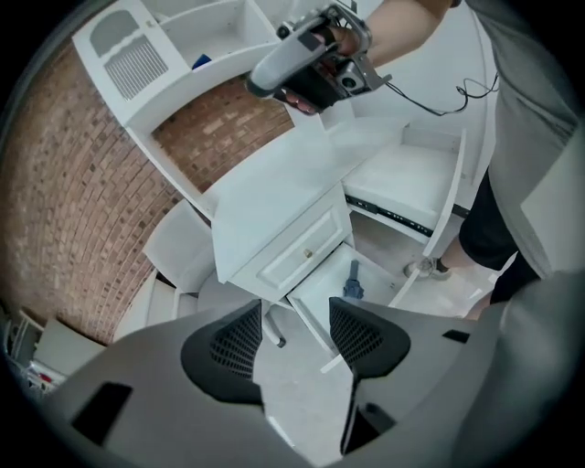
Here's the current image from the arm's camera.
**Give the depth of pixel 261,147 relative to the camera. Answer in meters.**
That's 0.740m.

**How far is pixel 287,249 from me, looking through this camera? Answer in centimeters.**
Looks like 35.1cm.

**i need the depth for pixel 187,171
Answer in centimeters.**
It's roughly 61.1cm from the lens.

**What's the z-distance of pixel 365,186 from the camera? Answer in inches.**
About 13.2in from the camera.

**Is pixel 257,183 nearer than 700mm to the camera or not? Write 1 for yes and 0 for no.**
1

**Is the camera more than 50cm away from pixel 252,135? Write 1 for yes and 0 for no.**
1

